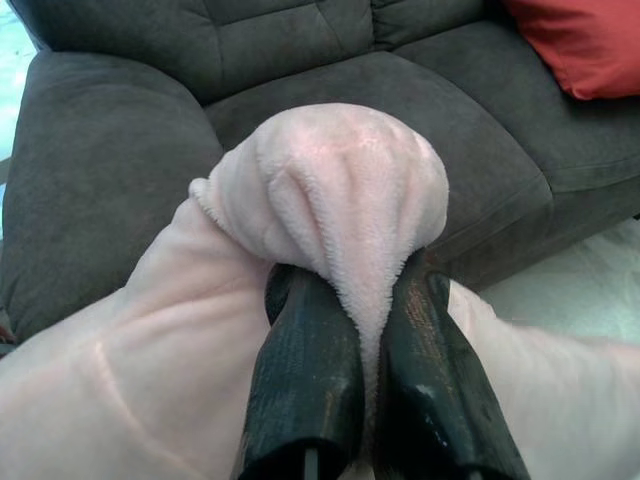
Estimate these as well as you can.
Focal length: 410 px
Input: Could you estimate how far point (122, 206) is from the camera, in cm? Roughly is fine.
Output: 42 centimetres
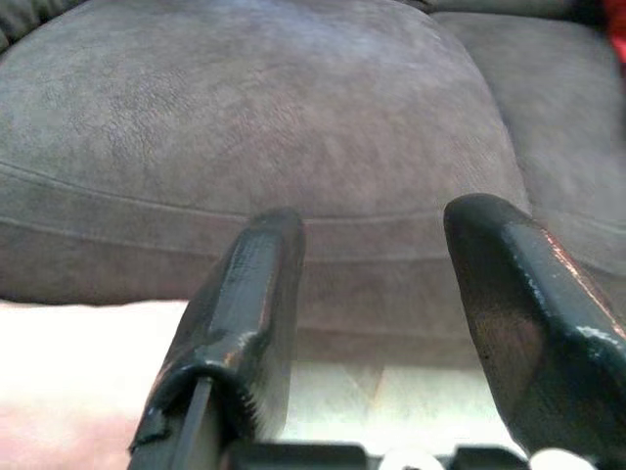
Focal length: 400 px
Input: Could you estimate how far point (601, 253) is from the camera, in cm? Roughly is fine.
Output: 36 centimetres
